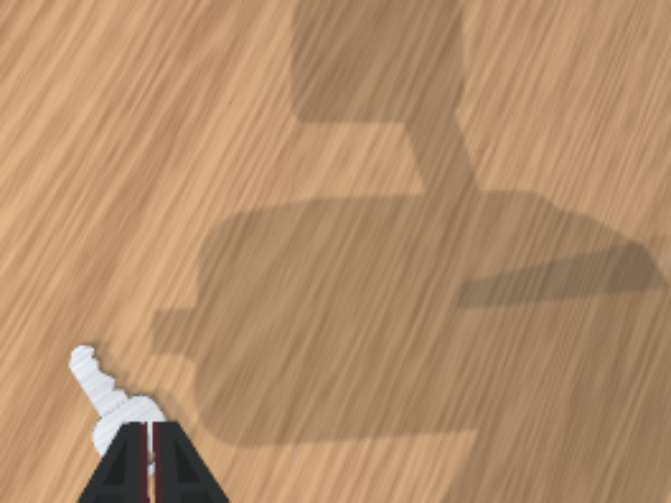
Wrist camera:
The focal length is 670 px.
d(the key near (110, 402), the point at (423, 346)): 96mm.
estimated depth of the point at (423, 346): 224mm.
the key near (110, 402) range from camera: 187mm.
dist the point at (212, 359) to the point at (651, 107): 169mm.
the point at (280, 377) camera range: 208mm.
